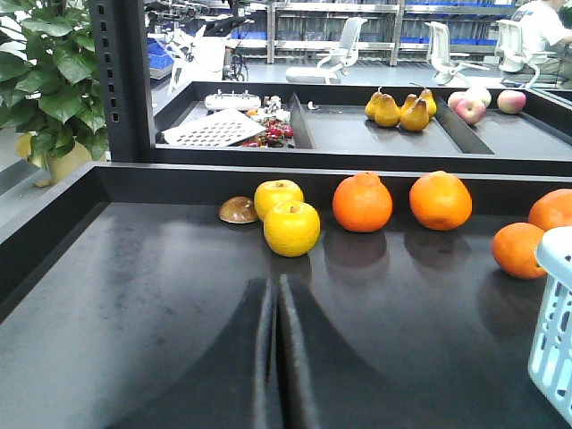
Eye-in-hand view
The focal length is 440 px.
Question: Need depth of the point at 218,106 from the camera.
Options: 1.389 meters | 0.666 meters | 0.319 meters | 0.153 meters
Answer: 1.389 meters

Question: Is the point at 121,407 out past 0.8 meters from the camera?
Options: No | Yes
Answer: No

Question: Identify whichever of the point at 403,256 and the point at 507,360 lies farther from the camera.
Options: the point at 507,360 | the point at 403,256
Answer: the point at 403,256

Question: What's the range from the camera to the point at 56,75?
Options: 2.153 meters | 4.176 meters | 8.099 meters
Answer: 2.153 meters

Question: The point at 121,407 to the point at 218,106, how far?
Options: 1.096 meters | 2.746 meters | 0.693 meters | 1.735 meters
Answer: 1.096 meters

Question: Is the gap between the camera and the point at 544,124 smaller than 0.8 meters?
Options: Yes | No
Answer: No

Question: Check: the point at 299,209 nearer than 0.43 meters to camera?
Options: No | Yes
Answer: No

